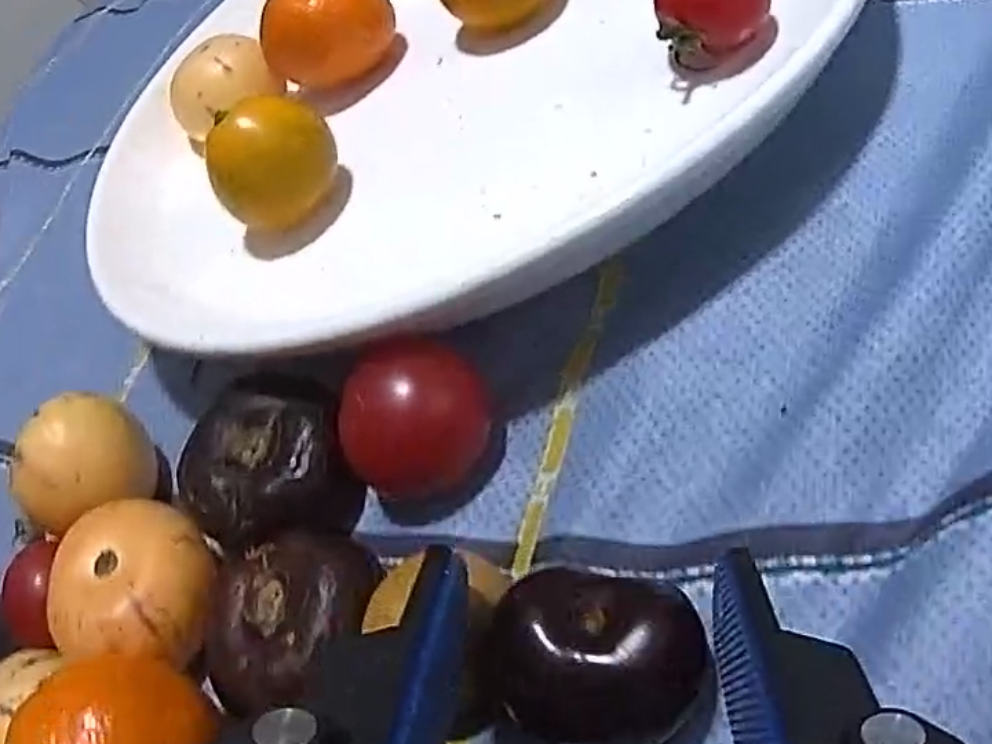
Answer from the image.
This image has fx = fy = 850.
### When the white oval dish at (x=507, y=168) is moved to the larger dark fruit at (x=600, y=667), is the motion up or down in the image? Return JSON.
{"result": "down"}

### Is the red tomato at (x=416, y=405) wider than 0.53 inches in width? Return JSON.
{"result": true}

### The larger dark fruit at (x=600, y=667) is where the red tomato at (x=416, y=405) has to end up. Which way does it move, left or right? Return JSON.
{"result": "right"}

